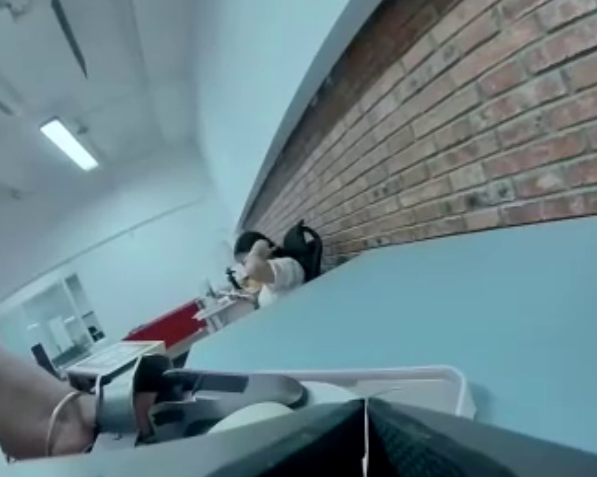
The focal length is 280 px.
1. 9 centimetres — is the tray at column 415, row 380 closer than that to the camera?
No
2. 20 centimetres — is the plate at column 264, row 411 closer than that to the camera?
Yes
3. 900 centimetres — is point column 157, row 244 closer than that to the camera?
Yes
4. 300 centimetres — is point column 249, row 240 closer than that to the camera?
Yes
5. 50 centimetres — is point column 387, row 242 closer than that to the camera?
No
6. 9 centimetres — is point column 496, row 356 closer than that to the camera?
No
